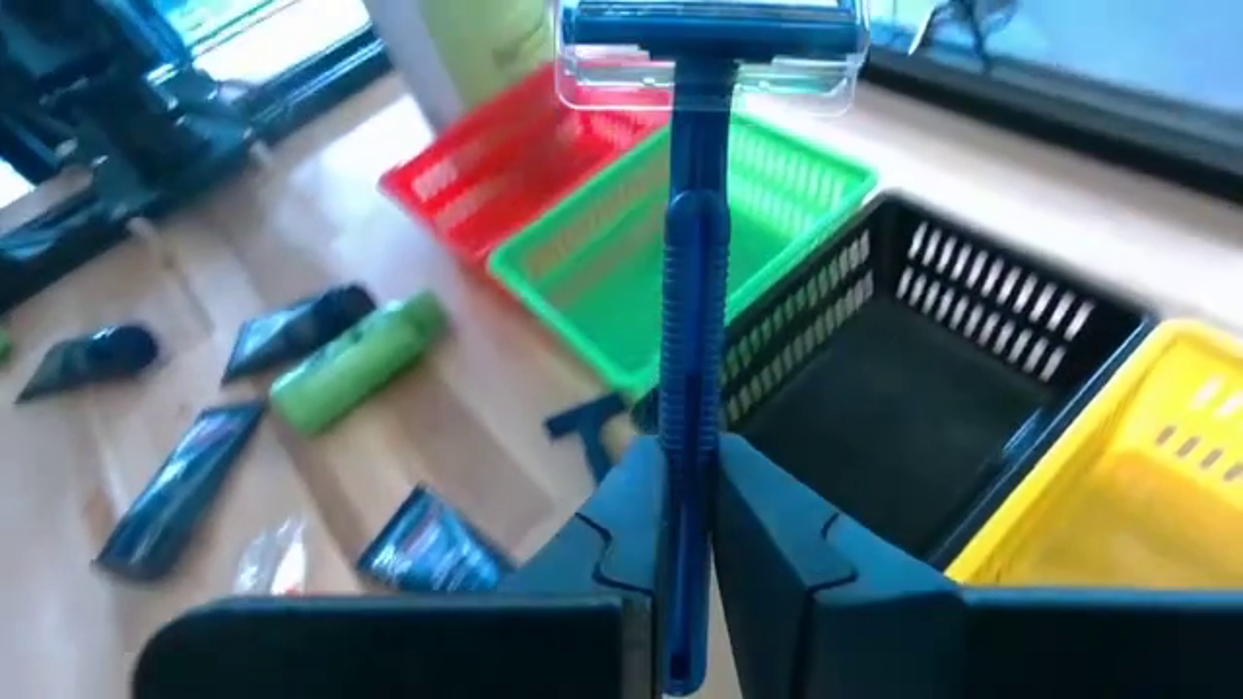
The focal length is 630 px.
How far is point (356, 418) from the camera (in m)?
0.332
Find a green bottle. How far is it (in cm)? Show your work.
Position in the image: (364, 358)
Endpoints: (284, 416), (439, 306)
Apparent size = √((439 − 284)² + (416 − 306)²) = 190 px
Real size ≈ 9.5 cm
Depth = focal length × real size ÷ apparent size = 630 × 9.5 ÷ 190 = 31.5 cm
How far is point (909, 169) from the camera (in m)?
0.348
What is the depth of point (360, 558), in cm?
28.2
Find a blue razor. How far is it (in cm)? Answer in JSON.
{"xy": [702, 47], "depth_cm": 7.9}
